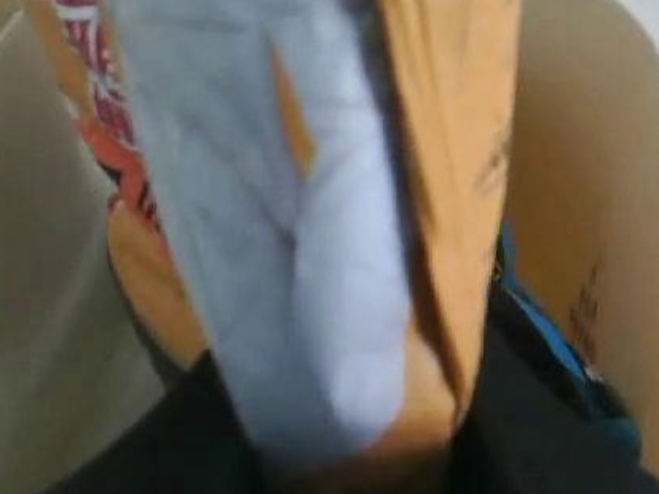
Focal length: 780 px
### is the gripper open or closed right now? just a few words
too blurry to tell

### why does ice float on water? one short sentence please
ice is less dense than liquid water.

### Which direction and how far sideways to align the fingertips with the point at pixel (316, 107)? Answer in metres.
left: 0.003 metres

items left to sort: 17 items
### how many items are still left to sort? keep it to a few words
17 items

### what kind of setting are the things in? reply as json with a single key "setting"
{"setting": "inside a pale beige container with curved sides"}

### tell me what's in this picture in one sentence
a blurry close-up of a crinkled orange and whitish wrapper, with something dark and blue off to the right and pale curved walls around it.

